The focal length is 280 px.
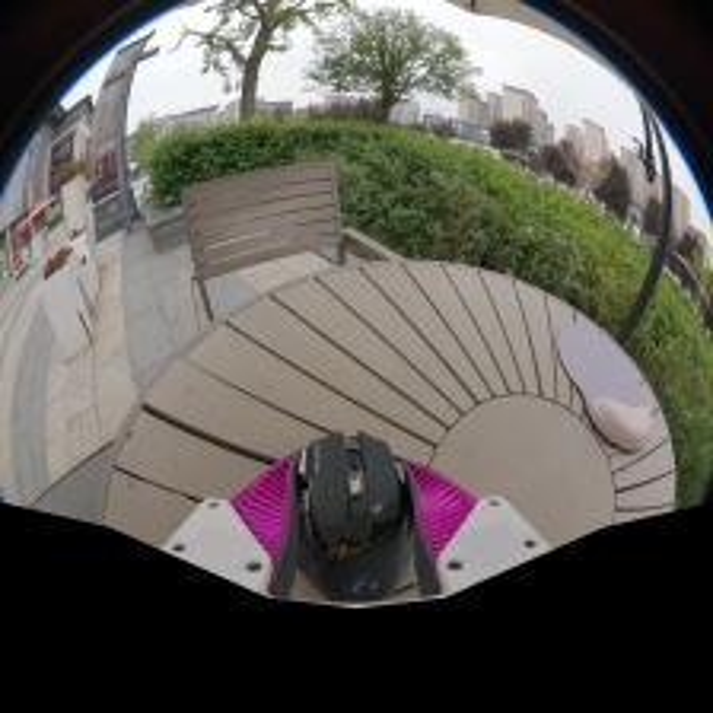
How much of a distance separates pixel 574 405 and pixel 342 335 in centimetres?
29.9

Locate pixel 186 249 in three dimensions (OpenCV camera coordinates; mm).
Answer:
(-1623, -1004, 2142)

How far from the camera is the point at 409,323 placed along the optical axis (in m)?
0.336

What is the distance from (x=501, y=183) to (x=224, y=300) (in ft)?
7.186

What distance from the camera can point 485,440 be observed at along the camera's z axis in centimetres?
22.8

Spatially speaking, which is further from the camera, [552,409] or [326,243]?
[326,243]

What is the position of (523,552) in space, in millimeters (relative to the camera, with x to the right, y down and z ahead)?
(52, 61, 57)

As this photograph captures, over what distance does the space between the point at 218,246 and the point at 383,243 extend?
1.610 metres

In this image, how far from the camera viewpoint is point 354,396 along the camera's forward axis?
0.257 m

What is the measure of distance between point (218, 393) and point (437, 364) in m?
0.227

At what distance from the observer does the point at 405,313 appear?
1.142 feet

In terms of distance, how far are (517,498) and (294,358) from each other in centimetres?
25.5

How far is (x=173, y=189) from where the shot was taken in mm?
1985

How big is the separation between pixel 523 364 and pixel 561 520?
197mm

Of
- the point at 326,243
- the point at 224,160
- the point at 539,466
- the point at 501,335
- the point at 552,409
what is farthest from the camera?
the point at 224,160

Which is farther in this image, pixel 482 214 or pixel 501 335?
pixel 482 214

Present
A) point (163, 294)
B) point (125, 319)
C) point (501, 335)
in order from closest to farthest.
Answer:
1. point (501, 335)
2. point (125, 319)
3. point (163, 294)

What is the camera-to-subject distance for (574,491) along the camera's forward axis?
7.15 inches

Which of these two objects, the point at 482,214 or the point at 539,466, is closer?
the point at 539,466

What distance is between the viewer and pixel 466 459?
215 mm

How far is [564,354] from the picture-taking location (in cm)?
31.3

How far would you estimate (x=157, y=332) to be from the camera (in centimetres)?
137.4

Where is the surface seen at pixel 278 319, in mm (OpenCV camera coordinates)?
(-94, -43, 324)
